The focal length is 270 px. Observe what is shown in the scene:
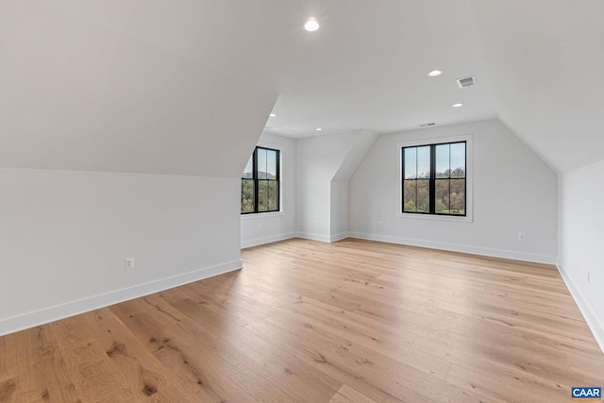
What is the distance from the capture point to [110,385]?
64.9 inches

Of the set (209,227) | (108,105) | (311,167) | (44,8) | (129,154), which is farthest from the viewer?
(311,167)

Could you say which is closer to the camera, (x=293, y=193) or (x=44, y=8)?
(x=44, y=8)

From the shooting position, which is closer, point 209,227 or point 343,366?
point 343,366

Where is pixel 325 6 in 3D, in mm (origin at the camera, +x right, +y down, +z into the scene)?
(147, -1238, 1719)

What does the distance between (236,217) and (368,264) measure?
85.6 inches

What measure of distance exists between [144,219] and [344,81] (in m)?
2.71

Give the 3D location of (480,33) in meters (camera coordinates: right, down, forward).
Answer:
(1.31, -1.23, 1.98)

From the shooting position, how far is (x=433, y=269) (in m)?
4.00

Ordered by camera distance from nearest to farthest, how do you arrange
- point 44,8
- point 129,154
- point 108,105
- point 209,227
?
point 44,8 < point 108,105 < point 129,154 < point 209,227

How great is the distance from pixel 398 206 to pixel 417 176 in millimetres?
722

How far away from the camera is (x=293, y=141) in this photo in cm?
655

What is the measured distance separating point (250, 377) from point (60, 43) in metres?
2.48

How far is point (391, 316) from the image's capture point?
253 centimetres

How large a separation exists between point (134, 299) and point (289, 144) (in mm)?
4511

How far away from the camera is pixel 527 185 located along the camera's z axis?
4434mm

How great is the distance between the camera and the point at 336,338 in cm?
216

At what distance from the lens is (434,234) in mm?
5414

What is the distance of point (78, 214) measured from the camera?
2627 mm

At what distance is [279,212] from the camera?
625 cm

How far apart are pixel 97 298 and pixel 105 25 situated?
2457 millimetres

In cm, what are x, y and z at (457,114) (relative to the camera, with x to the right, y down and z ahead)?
(250, -140, 437)

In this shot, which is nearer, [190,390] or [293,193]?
[190,390]
